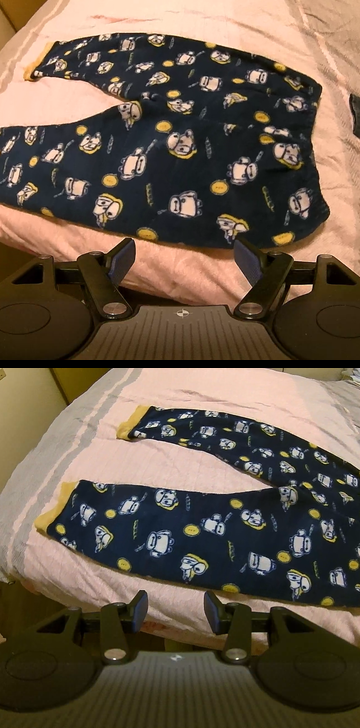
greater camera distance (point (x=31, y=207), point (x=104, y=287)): Point (x=31, y=207)
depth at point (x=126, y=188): 39.3 cm
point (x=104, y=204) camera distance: 38.4 cm
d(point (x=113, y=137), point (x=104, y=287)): 40.6 cm
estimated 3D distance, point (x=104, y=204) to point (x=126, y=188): 4.7 cm
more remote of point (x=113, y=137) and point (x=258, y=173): Point (x=113, y=137)
